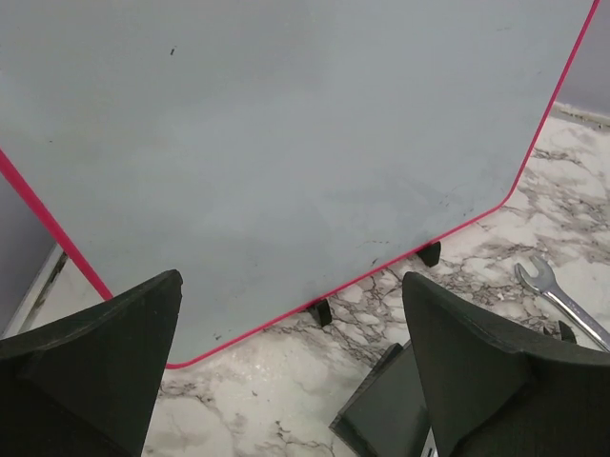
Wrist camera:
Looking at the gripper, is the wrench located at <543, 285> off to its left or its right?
right
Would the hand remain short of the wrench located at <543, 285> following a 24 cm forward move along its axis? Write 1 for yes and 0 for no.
0
